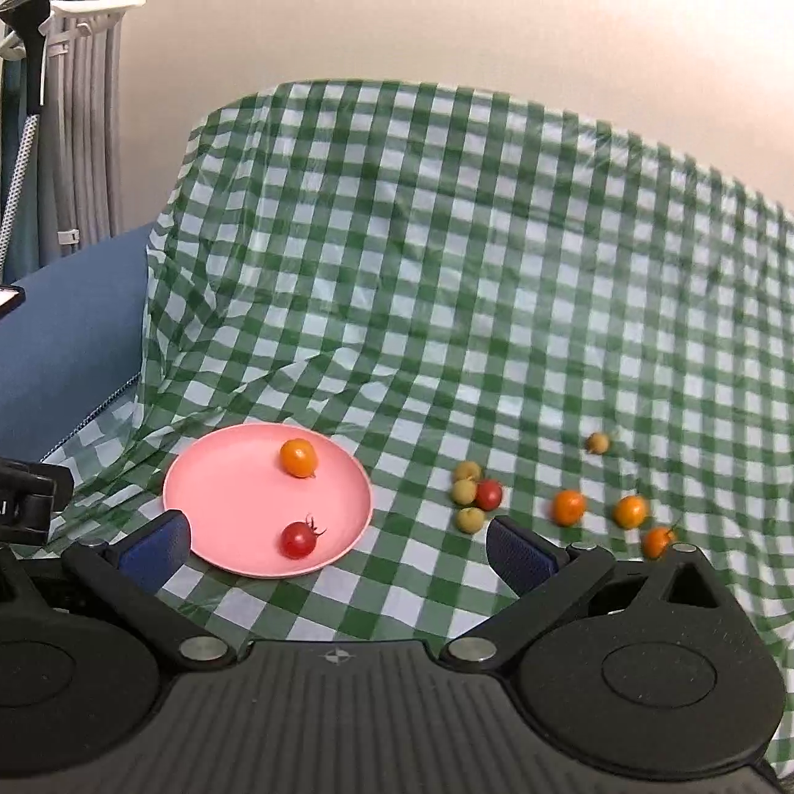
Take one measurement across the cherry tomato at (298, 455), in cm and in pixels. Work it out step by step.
Physical span ≈ 4.0 cm
Edge pixels: (298, 438), (298, 477)
Apparent span = 477 − 438 = 39 px
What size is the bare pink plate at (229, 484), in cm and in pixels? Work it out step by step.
Physical span ≈ 19.7 cm
Edge pixels: (163, 500), (371, 500)
Apparent span = 371 − 163 = 208 px
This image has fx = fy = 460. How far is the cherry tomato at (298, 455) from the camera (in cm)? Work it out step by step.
Depth = focal length × physical span / apparent span = 460 × 4.0 / 39 = 47.2 cm
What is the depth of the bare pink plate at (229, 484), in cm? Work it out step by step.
Depth = focal length × physical span / apparent span = 460 × 19.7 / 208 = 43.6 cm
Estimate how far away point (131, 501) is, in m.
0.402
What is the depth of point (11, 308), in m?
0.377
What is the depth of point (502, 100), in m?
0.589
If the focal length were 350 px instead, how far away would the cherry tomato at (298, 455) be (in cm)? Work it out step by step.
Depth = focal length × physical span / apparent span = 350 × 4.0 / 39 = 35.9 cm
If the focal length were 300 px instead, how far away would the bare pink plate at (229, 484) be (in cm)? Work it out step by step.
Depth = focal length × physical span / apparent span = 300 × 19.7 / 208 = 28.4 cm
